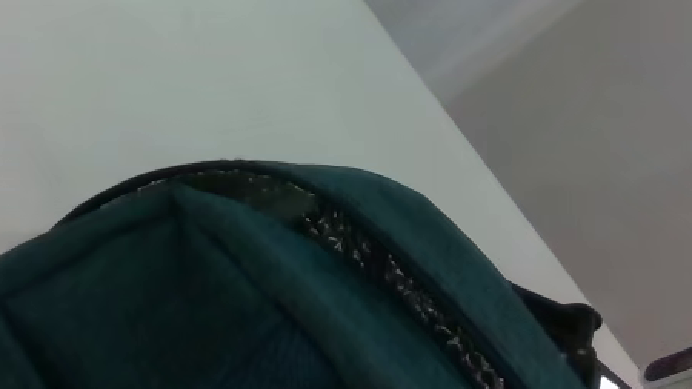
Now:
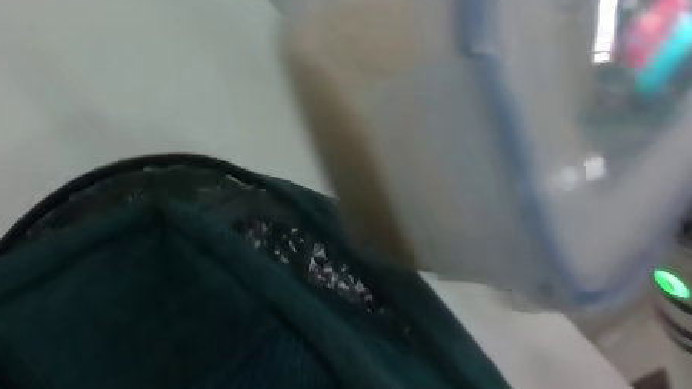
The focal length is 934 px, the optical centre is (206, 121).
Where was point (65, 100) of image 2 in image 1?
[208, 82]
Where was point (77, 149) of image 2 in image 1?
[216, 126]
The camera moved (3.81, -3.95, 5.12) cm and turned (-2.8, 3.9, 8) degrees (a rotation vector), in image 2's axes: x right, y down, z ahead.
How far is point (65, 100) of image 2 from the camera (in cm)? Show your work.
Same point in image 1: (208, 82)
Lens distortion: small
Corrected for the turn = (208, 82) rotated by (2.8, -3.9, -8) degrees = (136, 41)
Disparity in x = 136 - 65 = 71 px
Pixels from centre = 136 - 206 = -70 px
Depth = (focal length * move right - pixels from centre * move ahead) / disparity = (934 * 3.81 - (-70) * 5.12) / 71 = (3558.54 - (-358.4)) / 71 = 3916.94 / 71 = 55.2 cm
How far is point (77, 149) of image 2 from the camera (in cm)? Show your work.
Same point in image 1: (216, 126)
Lens distortion: small
Corrected for the turn = (216, 126) rotated by (2.8, -3.9, -8) degrees = (150, 83)
Disparity in x = 150 - 77 = 73 px
Pixels from centre = 150 - 206 = -56 px
Depth = (focal length * move right - pixels from centre * move ahead) / disparity = (934 * 3.81 - (-56) * 5.12) / 73 = (3558.54 - (-286.72)) / 73 = 3845.26 / 73 = 52.7 cm
